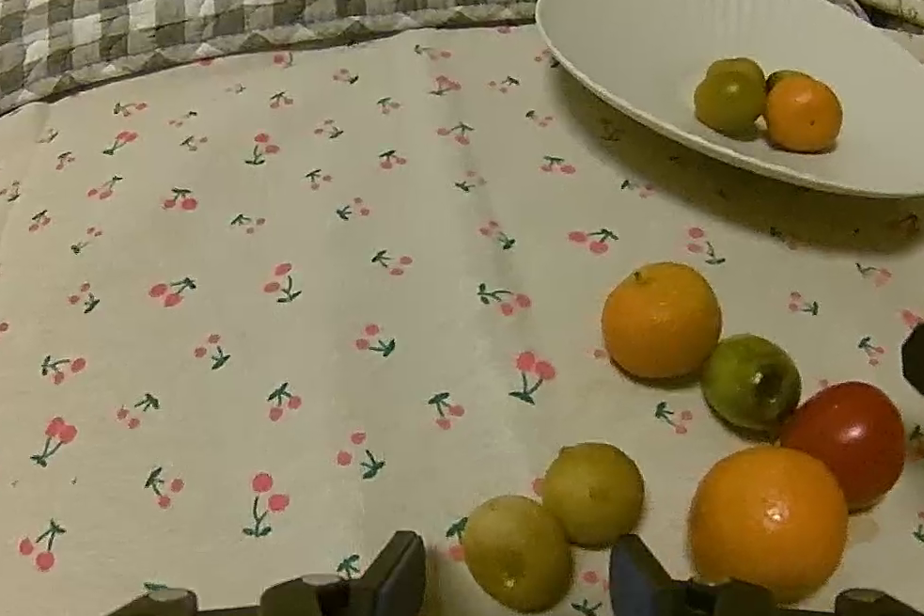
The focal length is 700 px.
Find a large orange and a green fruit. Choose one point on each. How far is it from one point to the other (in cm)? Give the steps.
Large orange: pixel (765, 509), depth ~ 15.4 cm
Green fruit: pixel (750, 382), depth ~ 18.8 cm
Gap across the image ~ 3.0 cm
Depth gap = 18.8 - 15.4 = 3.4 cm
Total distance = sqrt(gap across the image**2 + depth gap**2) = sqrt(3.0**2 + 3.4**2) = 4.5 cm
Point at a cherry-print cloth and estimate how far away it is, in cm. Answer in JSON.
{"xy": [227, 323], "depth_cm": 21.2}
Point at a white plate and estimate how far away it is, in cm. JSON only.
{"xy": [634, 29], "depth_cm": 31.4}
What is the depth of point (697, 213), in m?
0.263
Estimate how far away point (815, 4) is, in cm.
33.2
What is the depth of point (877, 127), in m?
0.296
